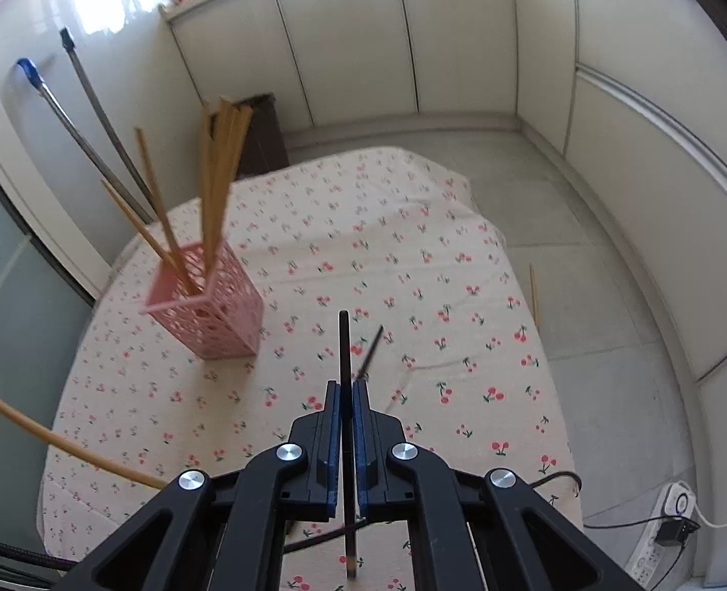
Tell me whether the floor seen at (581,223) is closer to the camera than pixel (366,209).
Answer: No
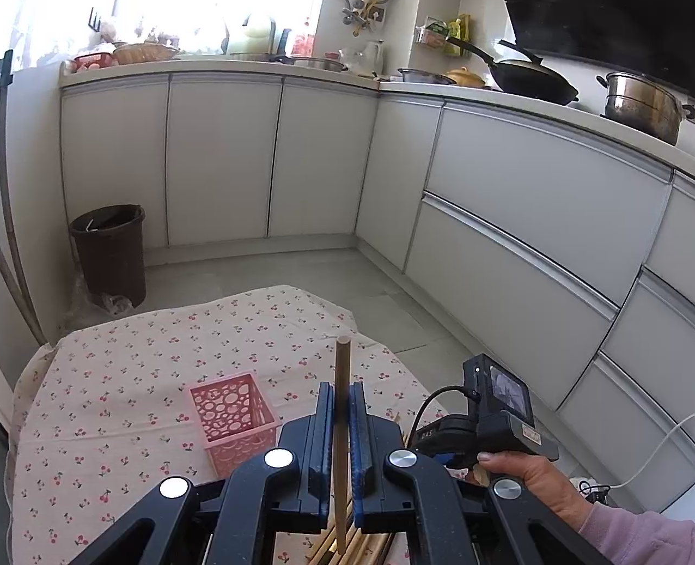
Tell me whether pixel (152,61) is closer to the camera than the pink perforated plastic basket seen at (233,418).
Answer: No
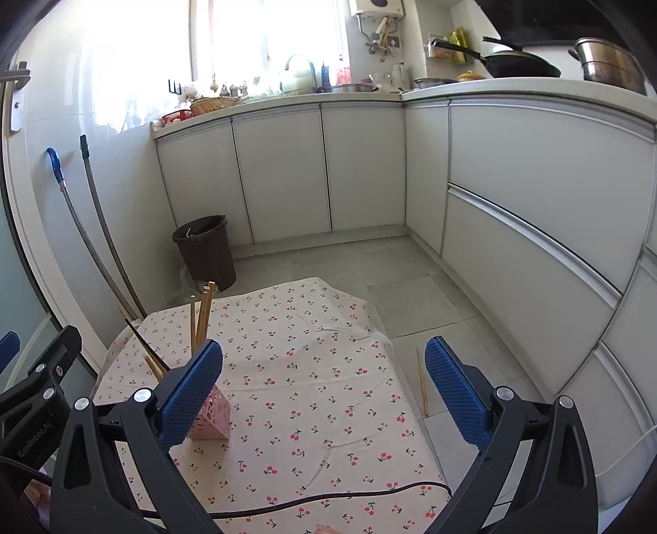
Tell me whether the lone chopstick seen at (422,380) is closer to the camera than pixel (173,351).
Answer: No
